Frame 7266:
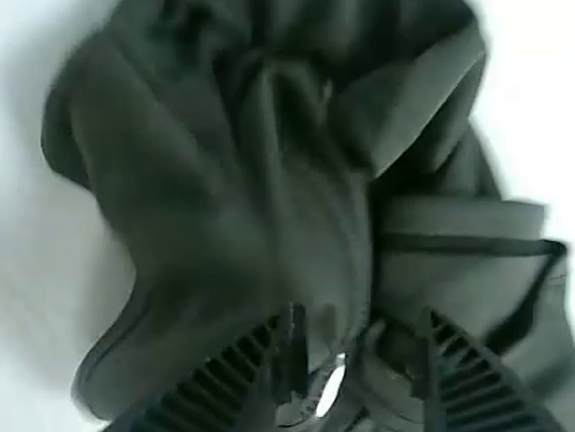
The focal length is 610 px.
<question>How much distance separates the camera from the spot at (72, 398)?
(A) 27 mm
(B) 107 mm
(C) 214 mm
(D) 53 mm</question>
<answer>C</answer>
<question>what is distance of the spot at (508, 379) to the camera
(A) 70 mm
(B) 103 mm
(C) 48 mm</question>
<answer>B</answer>
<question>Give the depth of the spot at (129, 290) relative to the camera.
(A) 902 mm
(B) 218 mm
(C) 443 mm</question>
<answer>B</answer>
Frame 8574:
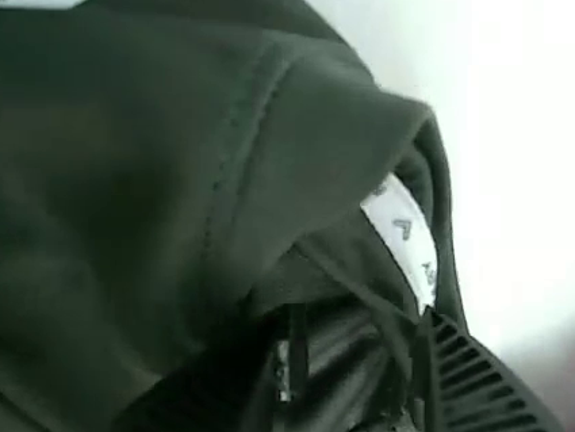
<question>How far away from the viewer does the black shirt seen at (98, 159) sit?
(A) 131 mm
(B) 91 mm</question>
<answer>A</answer>
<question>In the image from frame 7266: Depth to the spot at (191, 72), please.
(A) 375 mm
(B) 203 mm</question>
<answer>B</answer>
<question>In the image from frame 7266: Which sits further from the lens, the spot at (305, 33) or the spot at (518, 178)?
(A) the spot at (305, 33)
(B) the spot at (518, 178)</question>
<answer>B</answer>
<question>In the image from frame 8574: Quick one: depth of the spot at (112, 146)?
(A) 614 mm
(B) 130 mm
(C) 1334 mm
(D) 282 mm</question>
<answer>B</answer>
